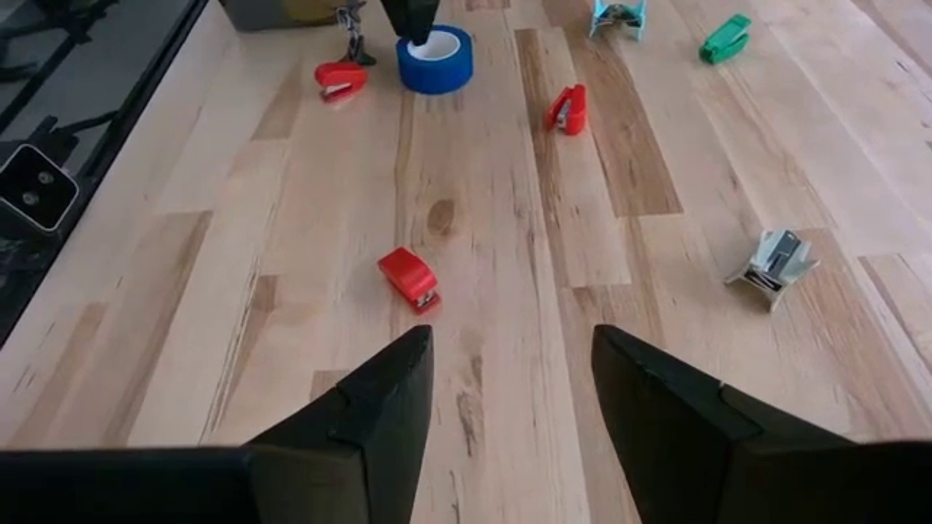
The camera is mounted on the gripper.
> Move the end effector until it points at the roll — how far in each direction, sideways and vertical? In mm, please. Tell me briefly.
You'd go 43 millimeters left and 71 millimeters up.
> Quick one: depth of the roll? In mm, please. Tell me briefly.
I'd say 367 millimeters.
